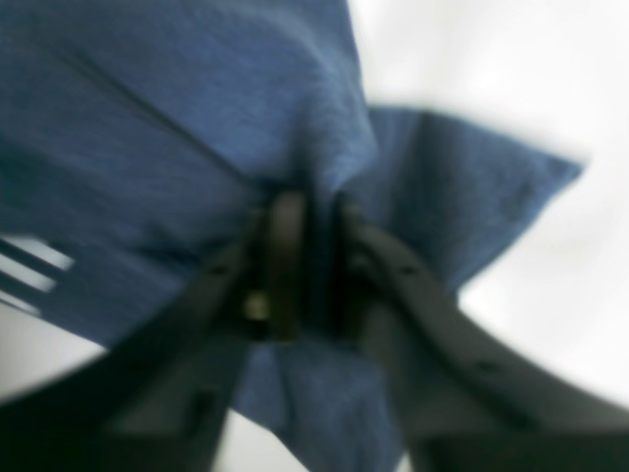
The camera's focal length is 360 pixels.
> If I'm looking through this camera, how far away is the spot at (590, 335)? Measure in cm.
18
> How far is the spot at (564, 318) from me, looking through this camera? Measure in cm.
18
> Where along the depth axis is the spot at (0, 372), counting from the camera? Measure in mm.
178
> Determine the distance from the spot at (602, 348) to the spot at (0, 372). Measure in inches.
12
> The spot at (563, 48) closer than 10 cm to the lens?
no
